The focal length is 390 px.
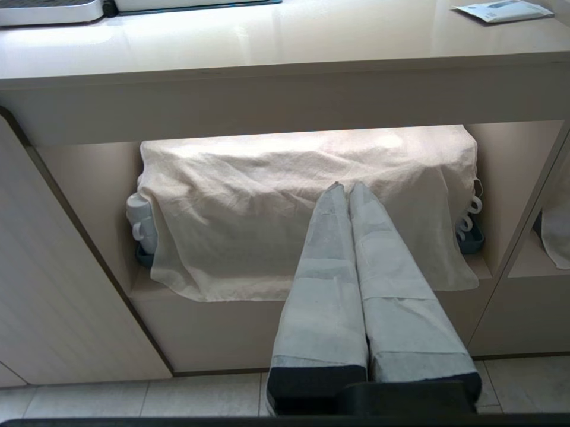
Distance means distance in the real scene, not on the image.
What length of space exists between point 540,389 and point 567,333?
0.586ft

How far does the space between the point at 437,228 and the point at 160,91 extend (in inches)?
23.05

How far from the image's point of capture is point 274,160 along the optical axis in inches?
33.41

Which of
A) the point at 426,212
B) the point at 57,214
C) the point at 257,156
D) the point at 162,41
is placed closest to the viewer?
the point at 162,41

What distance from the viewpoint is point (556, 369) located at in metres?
1.032

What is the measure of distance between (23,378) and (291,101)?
1107mm

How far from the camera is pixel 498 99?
0.526 metres

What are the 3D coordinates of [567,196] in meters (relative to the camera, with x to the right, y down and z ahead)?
(0.635, -0.040, 0.814)

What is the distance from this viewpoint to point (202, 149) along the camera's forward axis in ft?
2.834

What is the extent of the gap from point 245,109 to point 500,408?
101.6 centimetres

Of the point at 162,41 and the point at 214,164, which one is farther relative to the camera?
the point at 214,164

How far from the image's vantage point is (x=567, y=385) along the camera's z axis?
1.001 m

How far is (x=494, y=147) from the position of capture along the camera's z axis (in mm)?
775

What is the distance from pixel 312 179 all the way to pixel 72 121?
444 millimetres

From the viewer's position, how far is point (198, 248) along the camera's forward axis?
85.8 cm

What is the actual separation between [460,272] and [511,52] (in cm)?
48.0

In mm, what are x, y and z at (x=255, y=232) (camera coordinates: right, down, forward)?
(-62, 42, 845)

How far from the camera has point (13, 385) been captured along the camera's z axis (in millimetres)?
1133

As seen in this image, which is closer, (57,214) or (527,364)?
(57,214)

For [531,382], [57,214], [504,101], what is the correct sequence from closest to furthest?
[504,101] → [57,214] → [531,382]

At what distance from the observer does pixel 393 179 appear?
0.782 metres

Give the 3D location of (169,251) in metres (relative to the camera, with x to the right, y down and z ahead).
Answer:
(-0.249, 0.082, 0.857)
